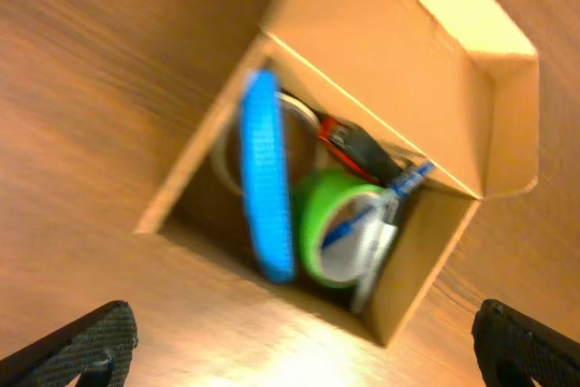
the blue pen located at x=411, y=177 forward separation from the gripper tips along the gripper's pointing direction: 16.1 centimeters.
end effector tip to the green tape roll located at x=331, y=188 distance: 17.3 centimeters.
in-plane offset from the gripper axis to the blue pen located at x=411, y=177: 7.5 centimeters to the right / 2.8 centimeters down.
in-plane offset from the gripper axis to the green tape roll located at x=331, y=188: 1.7 centimeters to the right / 4.0 centimeters down.
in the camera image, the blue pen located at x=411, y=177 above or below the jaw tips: Above.
